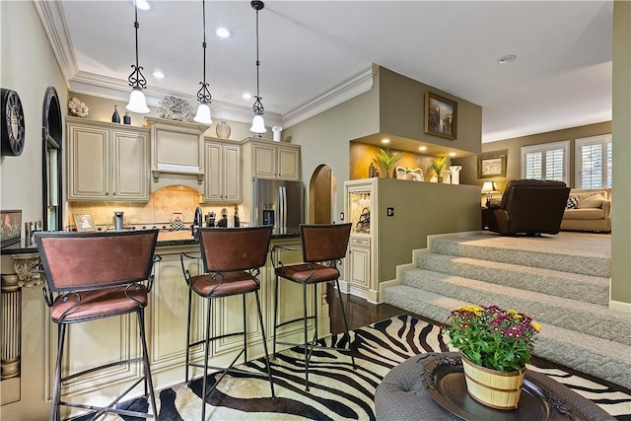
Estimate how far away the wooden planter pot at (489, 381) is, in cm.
101.9
